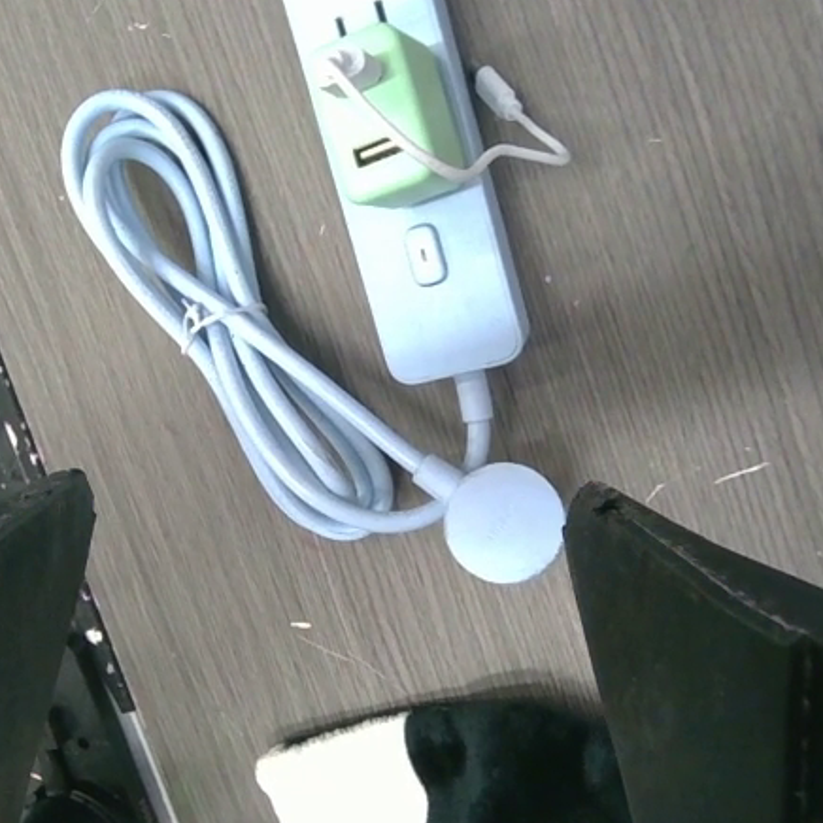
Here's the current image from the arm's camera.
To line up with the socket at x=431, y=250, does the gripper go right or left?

Right

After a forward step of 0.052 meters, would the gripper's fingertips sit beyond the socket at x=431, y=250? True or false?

False

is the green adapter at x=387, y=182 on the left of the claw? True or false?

False

